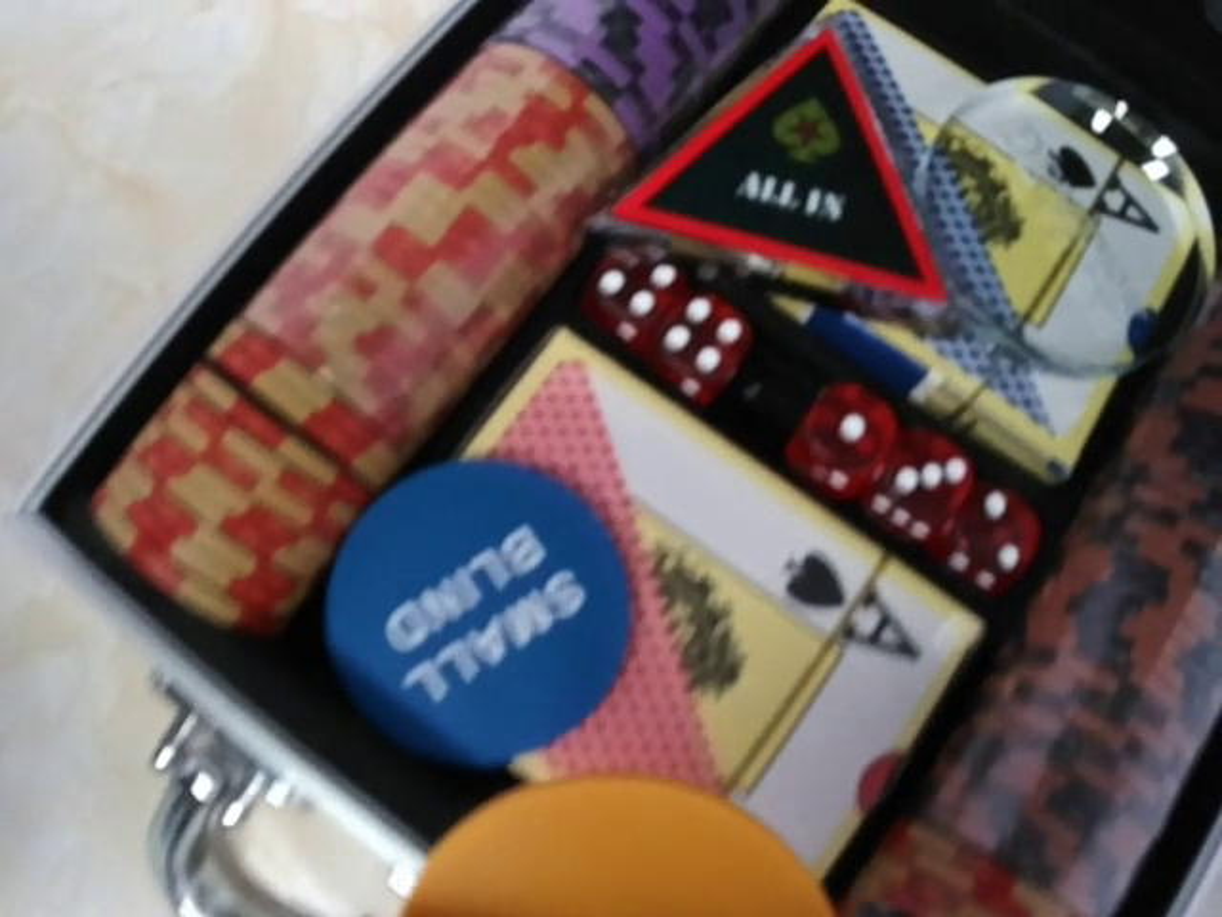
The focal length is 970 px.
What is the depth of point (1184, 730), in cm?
13.9
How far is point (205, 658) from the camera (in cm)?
14.7
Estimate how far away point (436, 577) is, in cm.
15.5
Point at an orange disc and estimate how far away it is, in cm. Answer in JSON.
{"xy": [592, 845], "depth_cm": 9.4}
